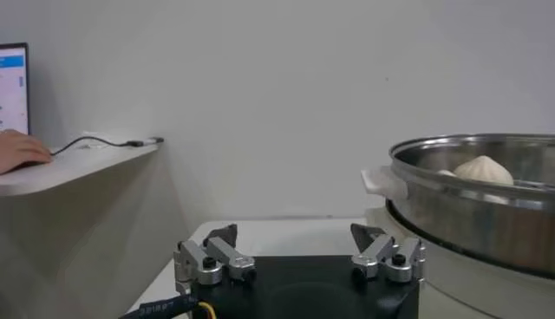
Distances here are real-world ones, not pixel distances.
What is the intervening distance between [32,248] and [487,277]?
43.33 inches

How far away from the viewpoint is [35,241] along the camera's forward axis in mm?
829

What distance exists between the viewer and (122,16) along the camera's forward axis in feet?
2.182

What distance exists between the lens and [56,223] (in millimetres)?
808

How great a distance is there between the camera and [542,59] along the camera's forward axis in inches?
23.03

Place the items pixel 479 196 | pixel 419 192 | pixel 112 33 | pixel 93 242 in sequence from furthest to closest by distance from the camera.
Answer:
1. pixel 93 242
2. pixel 112 33
3. pixel 419 192
4. pixel 479 196

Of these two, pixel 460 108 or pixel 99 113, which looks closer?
pixel 460 108

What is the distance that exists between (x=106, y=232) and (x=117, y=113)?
1.117 feet

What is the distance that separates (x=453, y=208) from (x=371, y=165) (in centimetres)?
41.6

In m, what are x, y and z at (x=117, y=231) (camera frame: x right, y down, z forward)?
(-0.454, 0.192, 0.789)

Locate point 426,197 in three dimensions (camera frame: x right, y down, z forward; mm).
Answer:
(147, 35, 286)

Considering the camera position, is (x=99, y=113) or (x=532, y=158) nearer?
(x=532, y=158)

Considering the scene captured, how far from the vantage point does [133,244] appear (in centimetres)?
79.2

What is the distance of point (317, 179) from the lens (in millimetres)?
694

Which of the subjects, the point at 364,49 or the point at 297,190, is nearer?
the point at 364,49

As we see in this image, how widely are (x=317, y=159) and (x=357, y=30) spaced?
0.295m

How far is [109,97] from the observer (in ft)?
2.338

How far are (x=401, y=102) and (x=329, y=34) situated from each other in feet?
0.726

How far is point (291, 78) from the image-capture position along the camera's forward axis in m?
0.651

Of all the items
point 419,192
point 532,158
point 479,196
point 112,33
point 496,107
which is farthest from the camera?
point 112,33

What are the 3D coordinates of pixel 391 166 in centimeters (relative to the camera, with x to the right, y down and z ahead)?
(14.1, 0.6, 36.0)

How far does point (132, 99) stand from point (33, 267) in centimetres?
62.1

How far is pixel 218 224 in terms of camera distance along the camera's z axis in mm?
712
